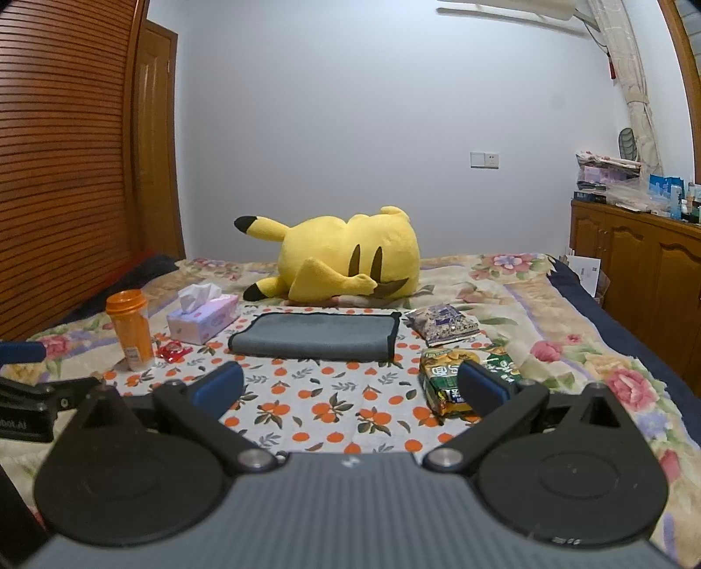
[INFO] the spot at pixel [370, 381] or the green snack bag at [443, 385] farther away: the spot at pixel [370, 381]
[INFO] depth reading for the spot at pixel [355, 186]: 1.85 meters
[INFO] dist the spot at pixel [170, 52] to the green snack bag at [443, 385]: 2.56 meters
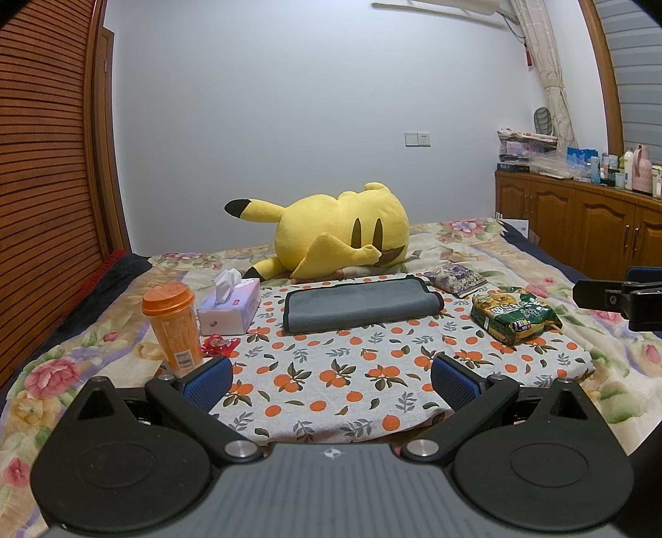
[INFO] the orange-printed cotton cloth at [352, 372] or the spot at pixel [210, 62] farther away: the spot at pixel [210, 62]
[INFO] depth reading for the spot at pixel [307, 422]: 0.34 meters
[INFO] dist the orange-printed cotton cloth at [352, 372] to the spot at pixel [164, 161]: 1.89 meters
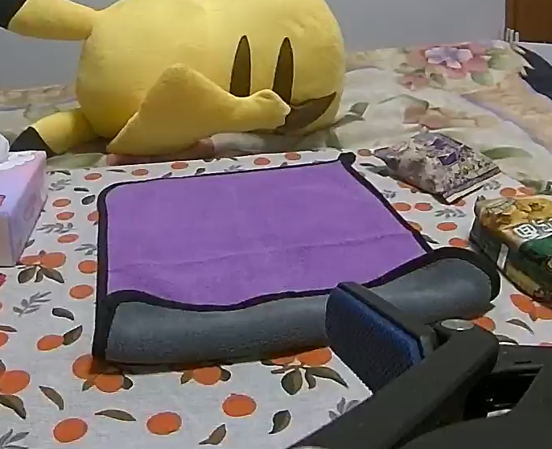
[INFO] the orange-print cloth at [132, 397] or the purple towel at [252, 228] farther away: the purple towel
[INFO] depth reading for the green snack bag at [551, 240]: 0.48 meters
[INFO] dist the purple towel at [252, 228] to the grey underside at [260, 324]: 0.17 meters
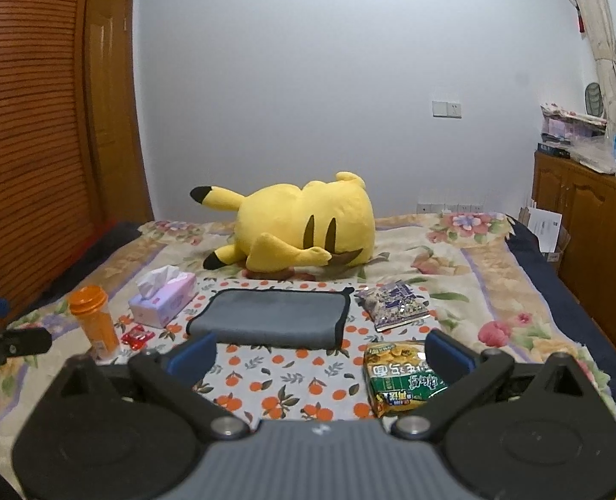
[INFO] the green snack bag at [406, 378] or the spot at pixel [379, 103] farther away: the spot at pixel [379, 103]
[INFO] depth reading for the spot at pixel [287, 131]: 1.78 meters
[INFO] dist the spot at pixel [150, 119] to the green snack bag at [406, 378]: 2.22 meters
